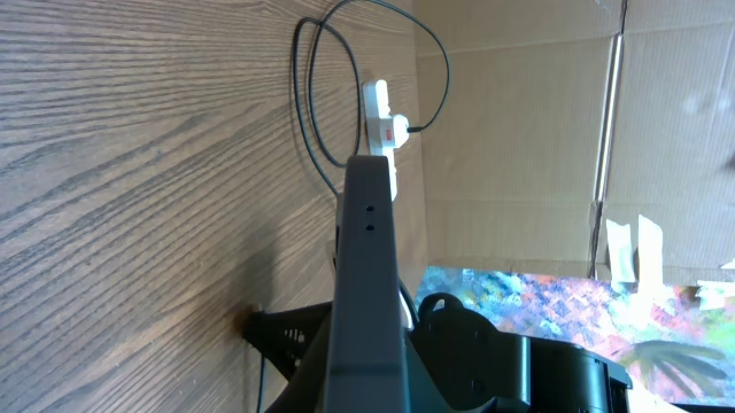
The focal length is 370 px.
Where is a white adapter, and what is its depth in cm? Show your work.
Location: (386, 125)
Edge pixels: (369, 141), (408, 136)
Size in the image = √((408 − 369)² + (141 − 136)²) = 39 px
Physical size ≈ 6.4 cm
Distance = focal length × physical size ÷ size in the image = 370 × 6.4 ÷ 39 = 60.7 cm
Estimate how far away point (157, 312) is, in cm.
24.7
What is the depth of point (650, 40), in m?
0.766
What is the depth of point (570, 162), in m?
0.896
